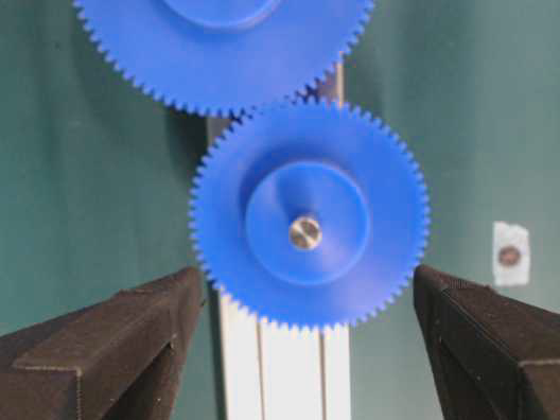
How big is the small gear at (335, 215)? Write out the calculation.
True span ≈ 9.7 cm
Opposite edges: (190, 215), (429, 215)
Apparent span = 429 − 190 = 239 px
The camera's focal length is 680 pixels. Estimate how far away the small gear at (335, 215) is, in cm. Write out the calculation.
Depth = focal length × true span / apparent span = 680 × 9.7 / 239 = 27.6 cm
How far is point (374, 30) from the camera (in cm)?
31.5
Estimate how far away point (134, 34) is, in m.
0.270
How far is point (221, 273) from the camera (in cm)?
27.9
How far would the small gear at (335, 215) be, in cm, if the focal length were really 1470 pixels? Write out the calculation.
Depth = focal length × true span / apparent span = 1470 × 9.7 / 239 = 59.7 cm
